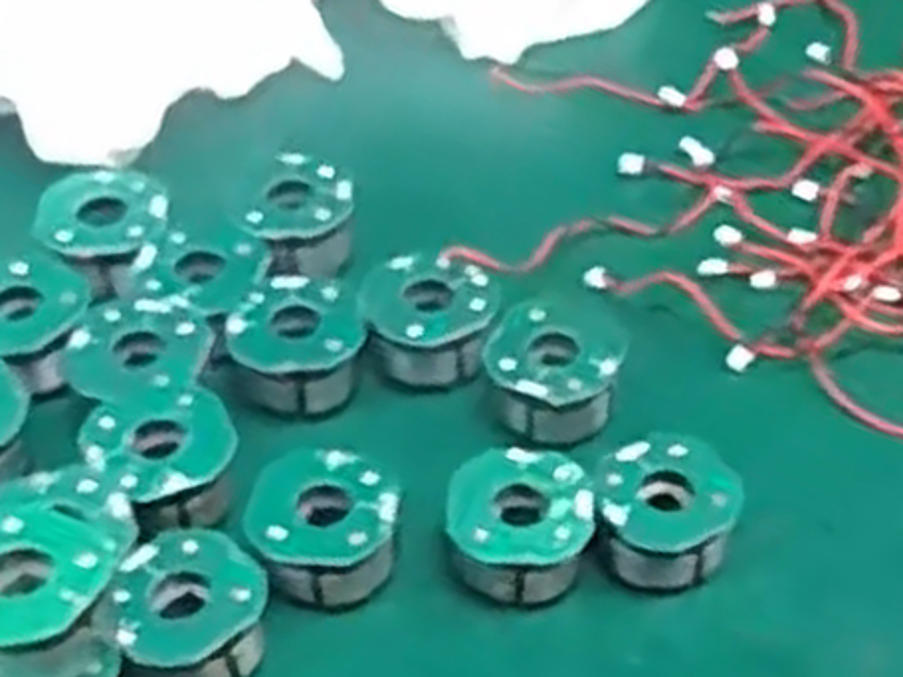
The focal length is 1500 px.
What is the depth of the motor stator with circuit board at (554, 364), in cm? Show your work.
Edge pixels: (557, 298), (557, 449)
Physical span ≈ 3.7 cm
Span in pixels = 449 - 298 = 151 px
Distance from the camera = focal length * physical span / span in pixels = 1500 * 3.7 / 151 = 36.8 cm
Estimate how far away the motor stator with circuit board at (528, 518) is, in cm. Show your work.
Edge pixels: (519, 448), (519, 609)
Physical span ≈ 3.6 cm
Span in pixels = 609 - 448 = 161 px
Distance from the camera = focal length * physical span / span in pixels = 1500 * 3.6 / 161 = 33.5 cm
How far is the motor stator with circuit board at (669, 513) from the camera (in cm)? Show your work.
Edge pixels: (665, 432), (665, 595)
Physical span ≈ 3.6 cm
Span in pixels = 595 - 432 = 163 px
Distance from the camera = focal length * physical span / span in pixels = 1500 * 3.6 / 163 = 33.1 cm
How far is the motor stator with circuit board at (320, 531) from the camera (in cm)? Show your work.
Edge pixels: (322, 448), (322, 611)
Physical span ≈ 3.6 cm
Span in pixels = 611 - 448 = 163 px
Distance from the camera = focal length * physical span / span in pixels = 1500 * 3.6 / 163 = 33.1 cm
